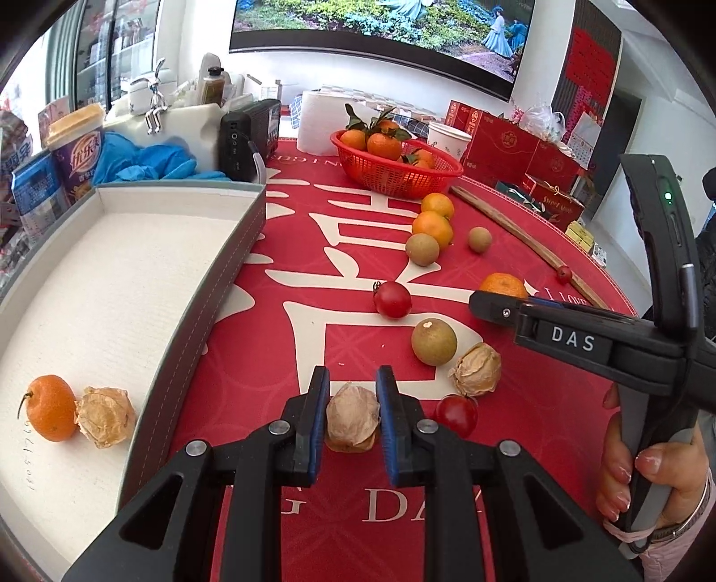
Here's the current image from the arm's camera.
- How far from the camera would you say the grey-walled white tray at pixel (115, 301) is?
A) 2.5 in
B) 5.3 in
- B
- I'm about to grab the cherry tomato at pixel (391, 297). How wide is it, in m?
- 0.023 m
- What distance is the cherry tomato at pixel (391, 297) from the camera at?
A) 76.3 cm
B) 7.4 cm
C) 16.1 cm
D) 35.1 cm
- C
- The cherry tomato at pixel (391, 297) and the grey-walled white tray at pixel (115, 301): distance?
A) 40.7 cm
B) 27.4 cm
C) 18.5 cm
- C
